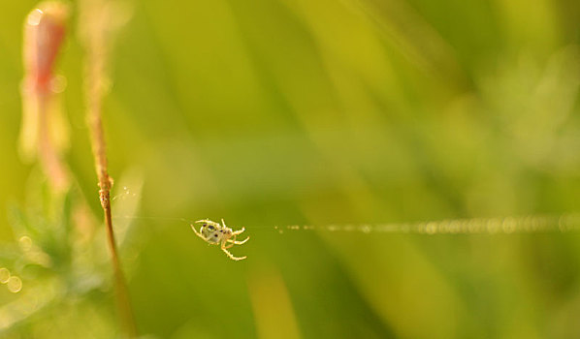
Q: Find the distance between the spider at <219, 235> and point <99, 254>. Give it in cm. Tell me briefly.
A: Looks like 3.2cm.
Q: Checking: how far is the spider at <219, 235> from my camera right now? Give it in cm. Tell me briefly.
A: Around 16.4cm.
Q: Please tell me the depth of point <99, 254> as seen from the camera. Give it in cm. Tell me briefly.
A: 18.6cm or so.
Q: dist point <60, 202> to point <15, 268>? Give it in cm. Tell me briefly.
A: Estimated: 1.4cm.
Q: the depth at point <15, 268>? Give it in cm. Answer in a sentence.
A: I'd say 18.0cm.
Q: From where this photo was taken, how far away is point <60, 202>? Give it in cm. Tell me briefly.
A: 17.8cm, roughly.
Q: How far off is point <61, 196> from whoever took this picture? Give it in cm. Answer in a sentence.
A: It's about 17.7cm away.
